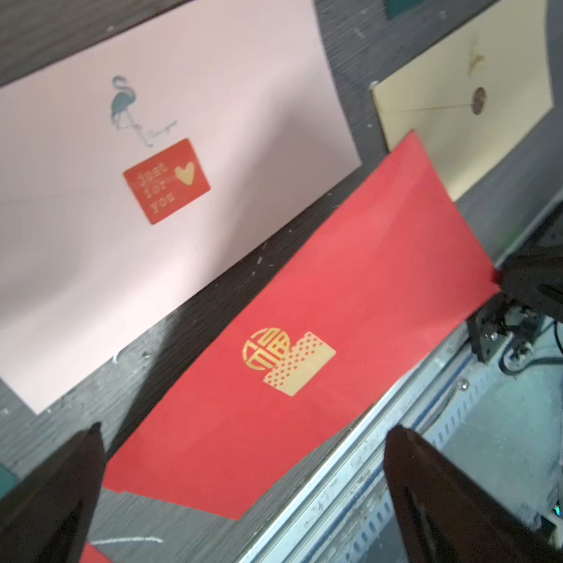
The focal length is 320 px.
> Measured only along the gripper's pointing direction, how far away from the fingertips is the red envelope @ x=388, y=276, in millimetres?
71 millimetres
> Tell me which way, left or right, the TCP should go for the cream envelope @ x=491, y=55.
right
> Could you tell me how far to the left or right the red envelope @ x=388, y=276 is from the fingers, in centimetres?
7.2 centimetres right
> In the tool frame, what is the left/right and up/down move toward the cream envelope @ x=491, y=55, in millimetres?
201 millimetres right; 119 millimetres up
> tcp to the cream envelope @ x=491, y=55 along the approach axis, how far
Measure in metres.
0.231 metres
